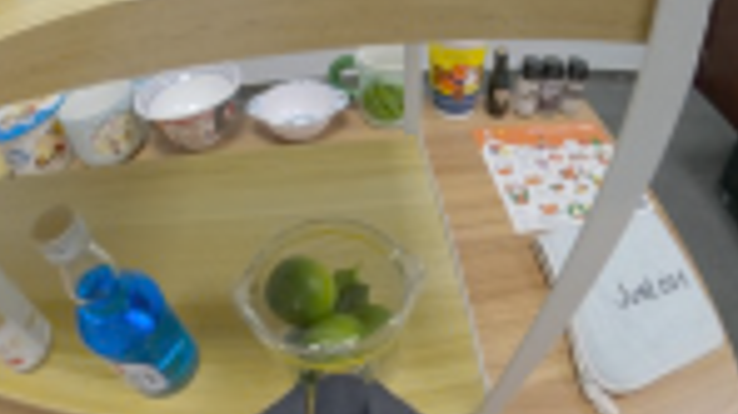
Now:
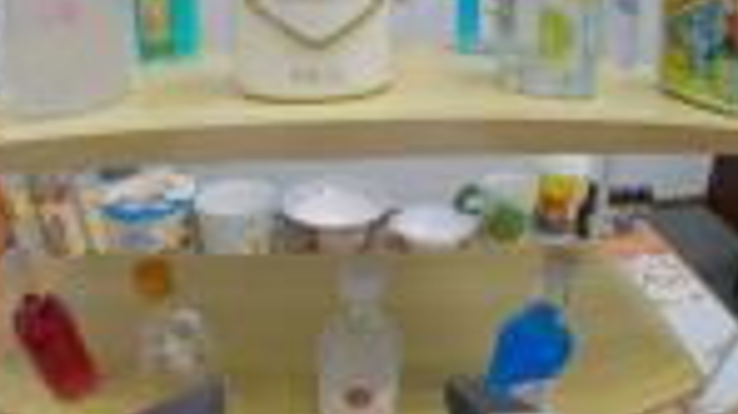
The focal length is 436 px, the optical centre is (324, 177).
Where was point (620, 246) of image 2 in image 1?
[540, 130]
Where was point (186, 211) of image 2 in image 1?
[51, 122]
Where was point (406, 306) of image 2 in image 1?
[120, 229]
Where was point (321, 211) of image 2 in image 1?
[174, 101]
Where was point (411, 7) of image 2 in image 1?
out of view
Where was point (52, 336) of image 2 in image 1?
out of view
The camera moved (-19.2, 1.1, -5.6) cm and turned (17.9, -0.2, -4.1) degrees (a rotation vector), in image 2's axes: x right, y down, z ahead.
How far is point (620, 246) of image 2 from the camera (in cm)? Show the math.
Match in image 1: (540, 130)
Lens distortion: too large to triangulate
Depth by eye ≈ 59.6 cm
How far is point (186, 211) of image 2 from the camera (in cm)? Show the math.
Match in image 1: (51, 122)
Lens distortion: too large to triangulate
Depth by eye ≈ 59.2 cm
